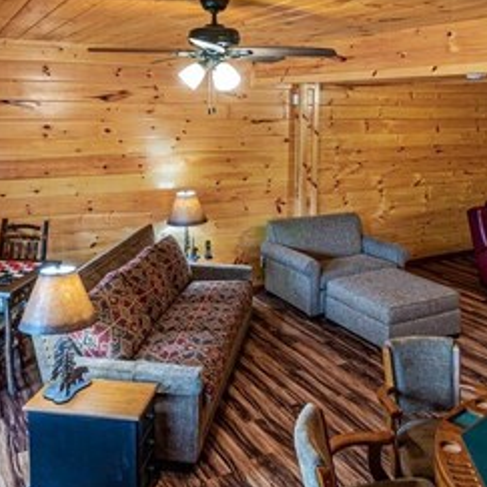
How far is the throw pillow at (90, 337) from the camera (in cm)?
348.0
